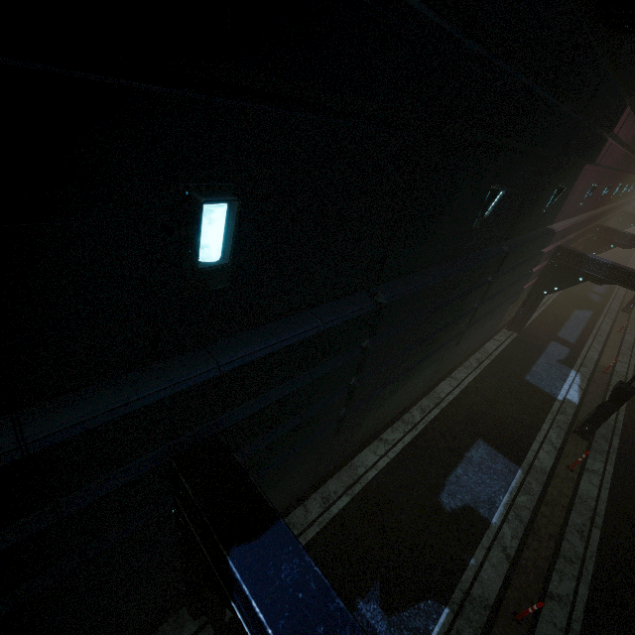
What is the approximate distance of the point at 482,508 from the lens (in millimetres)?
8742

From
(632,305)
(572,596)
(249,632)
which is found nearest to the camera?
(249,632)

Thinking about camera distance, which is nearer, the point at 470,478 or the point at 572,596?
the point at 572,596

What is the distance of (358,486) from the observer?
8.60m

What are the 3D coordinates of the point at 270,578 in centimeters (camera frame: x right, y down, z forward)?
(-39, 218, 265)

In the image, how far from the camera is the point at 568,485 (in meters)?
9.84

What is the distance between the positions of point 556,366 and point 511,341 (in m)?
2.17

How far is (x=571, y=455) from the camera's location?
428 inches

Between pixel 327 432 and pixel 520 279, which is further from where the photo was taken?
pixel 520 279

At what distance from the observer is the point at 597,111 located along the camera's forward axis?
777 cm

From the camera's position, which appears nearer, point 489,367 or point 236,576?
point 236,576

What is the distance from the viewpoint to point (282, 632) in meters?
2.39

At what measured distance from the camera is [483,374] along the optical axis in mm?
13773

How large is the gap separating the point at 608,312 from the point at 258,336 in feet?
93.3

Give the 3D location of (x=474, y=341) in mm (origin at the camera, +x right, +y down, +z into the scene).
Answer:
(7020, 1085, 14172)

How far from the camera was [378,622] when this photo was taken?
6.36m

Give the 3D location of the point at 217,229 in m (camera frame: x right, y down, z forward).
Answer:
(-0.77, -0.67, 2.44)

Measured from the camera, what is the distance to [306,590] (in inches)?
103

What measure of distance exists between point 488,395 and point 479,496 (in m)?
4.74

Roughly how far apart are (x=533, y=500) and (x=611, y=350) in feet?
44.7

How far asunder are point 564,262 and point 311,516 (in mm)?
15635

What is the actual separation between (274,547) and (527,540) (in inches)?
347

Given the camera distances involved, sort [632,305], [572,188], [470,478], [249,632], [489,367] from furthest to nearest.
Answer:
[632,305], [489,367], [572,188], [470,478], [249,632]
